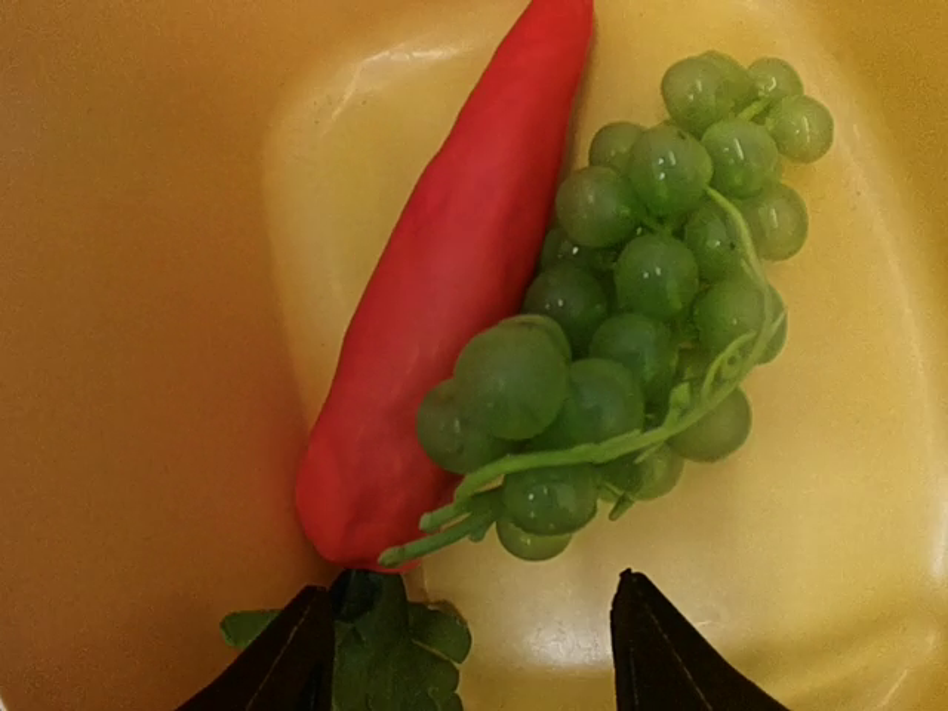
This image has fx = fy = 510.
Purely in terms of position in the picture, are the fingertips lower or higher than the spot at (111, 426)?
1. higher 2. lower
2
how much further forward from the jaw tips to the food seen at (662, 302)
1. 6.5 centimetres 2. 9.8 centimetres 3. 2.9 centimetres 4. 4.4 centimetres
3
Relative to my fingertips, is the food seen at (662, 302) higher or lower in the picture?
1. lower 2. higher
2
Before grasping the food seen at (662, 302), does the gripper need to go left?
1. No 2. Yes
1
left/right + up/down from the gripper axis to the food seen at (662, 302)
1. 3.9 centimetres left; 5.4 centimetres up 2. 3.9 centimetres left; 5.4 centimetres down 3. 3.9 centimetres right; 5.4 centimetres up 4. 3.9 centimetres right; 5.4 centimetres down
3
